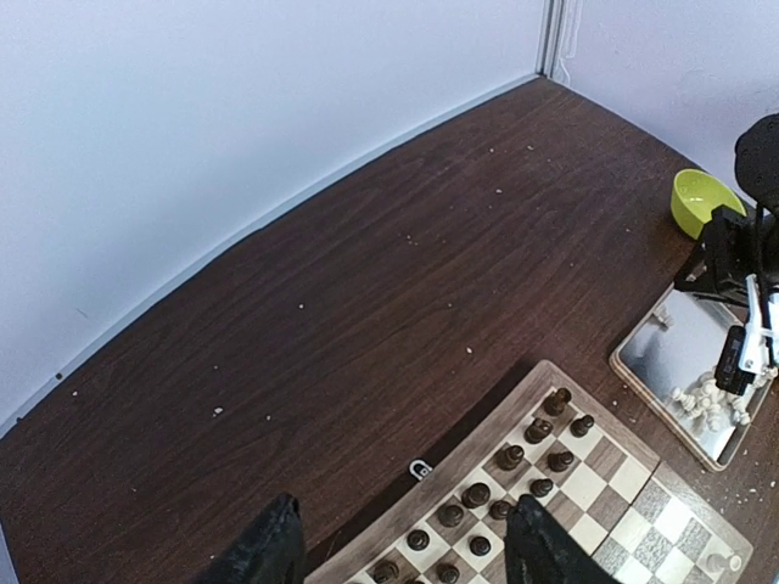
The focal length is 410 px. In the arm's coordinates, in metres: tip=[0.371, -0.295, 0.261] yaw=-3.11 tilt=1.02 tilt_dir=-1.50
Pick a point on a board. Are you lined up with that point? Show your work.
Board: at (621, 501)
Where the gripper would land, going straight down: (422, 538)
Offset right in the picture ≈ 0.164 m
Offset up in the picture ≈ 0.015 m
Picture right, in the arm's axes = (cos(yaw), sin(yaw)) = (cos(-3.11), sin(-3.11)) = (-1.000, -0.032)
Picture up, in the arm's axes = (-sin(yaw), cos(yaw)) = (0.032, -1.000)
Move = offset right · picture right + offset up · picture up = 0.164 · (-1.000, -0.032) + 0.015 · (0.032, -1.000) = (-0.164, -0.020) m
Target = tip + move = (0.371, -0.295) + (-0.164, -0.020) = (0.207, -0.315) m
Length of the move = √((-0.164)² + (-0.020)²) = 0.165 m
Lined up (within 0.02 m)? 0.165 ≥ 0.02, so no
